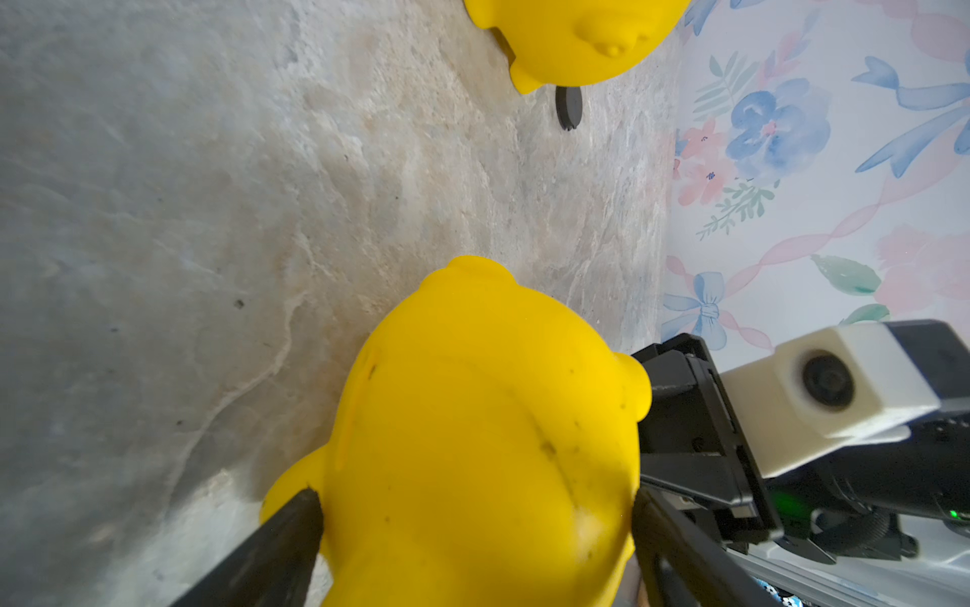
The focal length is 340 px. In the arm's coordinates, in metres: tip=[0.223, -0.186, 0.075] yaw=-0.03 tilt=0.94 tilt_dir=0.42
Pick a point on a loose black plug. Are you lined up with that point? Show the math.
Loose black plug: at (569, 108)
Where the gripper would land if it went straight down: (478, 501)
Offset right in the image ≈ 0.180 m
Offset up in the image ≈ 0.171 m
Image right, in the arm's axes = (cos(yaw), sin(yaw)) = (cos(-0.03), sin(-0.03)) = (1.000, -0.030)
Image up, in the arm's axes = (-sin(yaw), cos(yaw)) = (0.030, 1.000)
Move = offset right × image right + offset up × image up = 0.180 × (1.000, -0.030) + 0.171 × (0.030, 1.000) = (0.185, 0.166) m
Target = tip + move = (0.223, -0.186) + (0.185, 0.166) = (0.408, -0.020) m
Distance to move = √(0.185² + 0.166²) = 0.249 m
Lined up (within 0.02 m)? 0.249 ≥ 0.02, so no
